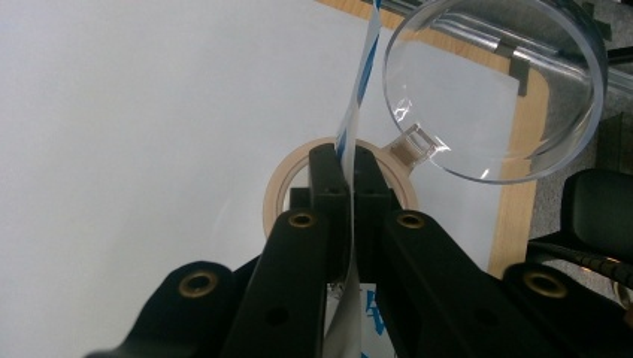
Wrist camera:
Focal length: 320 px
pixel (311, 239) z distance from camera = 7.3 centimetres
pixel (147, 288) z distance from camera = 22.4 centimetres
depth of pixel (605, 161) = 107.8 centimetres
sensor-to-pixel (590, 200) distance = 33.3 centimetres
